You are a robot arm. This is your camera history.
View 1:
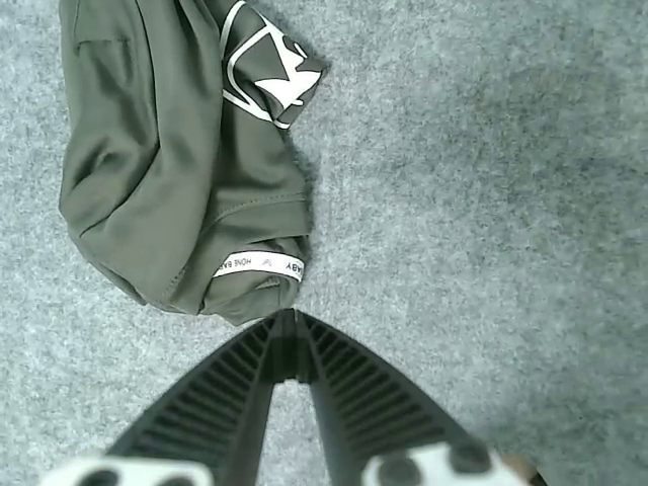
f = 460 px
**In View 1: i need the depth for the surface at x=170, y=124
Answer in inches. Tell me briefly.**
Depth: 8.3 inches.

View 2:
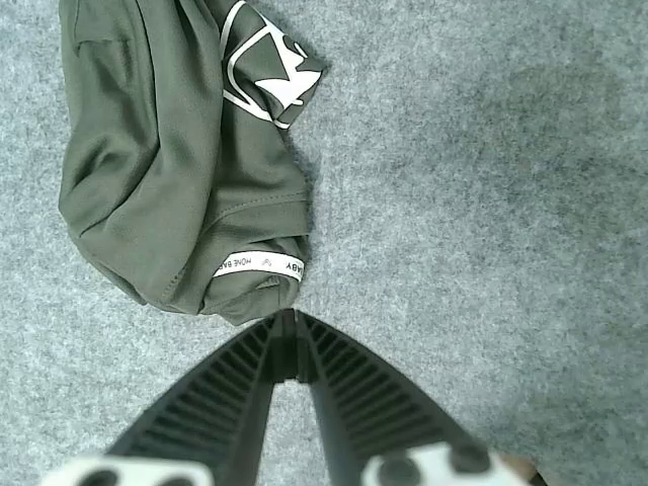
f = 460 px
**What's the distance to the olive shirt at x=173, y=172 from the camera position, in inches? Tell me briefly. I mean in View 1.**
About 8.4 inches from the camera.

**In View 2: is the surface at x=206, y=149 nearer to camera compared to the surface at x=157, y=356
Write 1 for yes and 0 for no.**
1

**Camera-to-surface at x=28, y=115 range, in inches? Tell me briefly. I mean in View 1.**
10.5 inches or so.

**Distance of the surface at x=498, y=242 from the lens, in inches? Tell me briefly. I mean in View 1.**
Its depth is about 9.3 inches.

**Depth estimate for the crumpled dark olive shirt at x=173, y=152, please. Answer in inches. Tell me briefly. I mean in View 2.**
Roughly 8.4 inches from the viewpoint.

